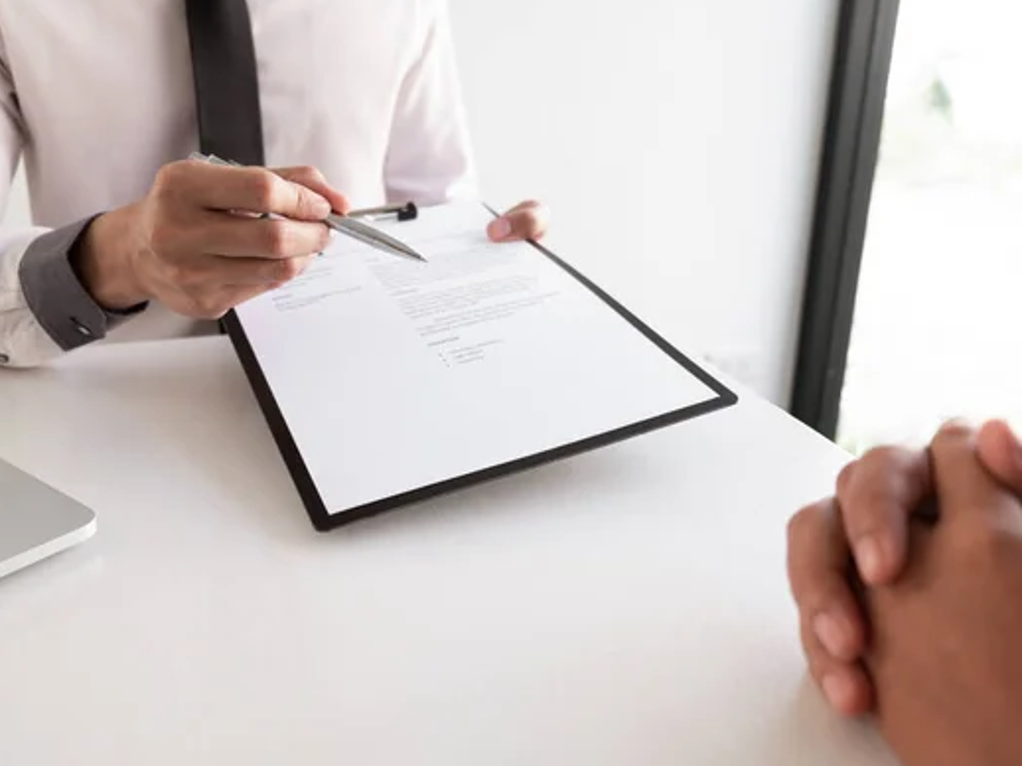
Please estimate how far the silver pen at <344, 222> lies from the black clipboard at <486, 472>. The silver pen at <344, 222> and the black clipboard at <486, 472> sit about 6.0 inches from each other.
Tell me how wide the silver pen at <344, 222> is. The width across the silver pen at <344, 222> works out to 0.3 inches.
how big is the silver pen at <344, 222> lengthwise Physically, the silver pen at <344, 222> is about 5.1 inches in length.
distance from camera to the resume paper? The resume paper lies at roughly 31.6 inches from the camera.
